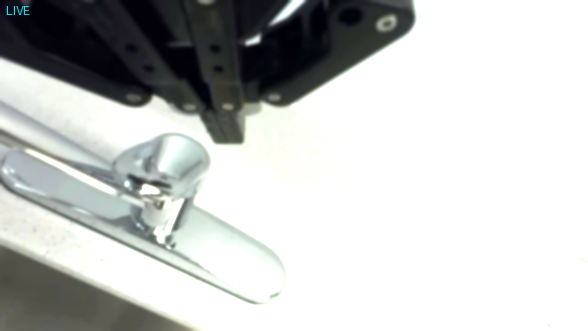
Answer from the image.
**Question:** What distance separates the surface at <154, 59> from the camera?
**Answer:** 9.3 cm

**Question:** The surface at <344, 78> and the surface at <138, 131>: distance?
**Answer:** 23.2 cm

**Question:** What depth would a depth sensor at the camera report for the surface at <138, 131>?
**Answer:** 37.1 cm

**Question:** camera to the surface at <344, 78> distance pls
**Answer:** 35.8 cm

